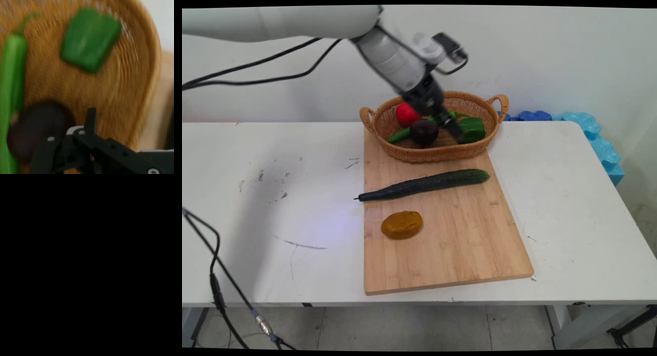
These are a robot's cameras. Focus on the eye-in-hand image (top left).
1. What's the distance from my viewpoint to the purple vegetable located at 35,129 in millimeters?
252
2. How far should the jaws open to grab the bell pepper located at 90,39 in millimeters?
63
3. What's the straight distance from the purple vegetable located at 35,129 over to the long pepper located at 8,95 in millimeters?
84
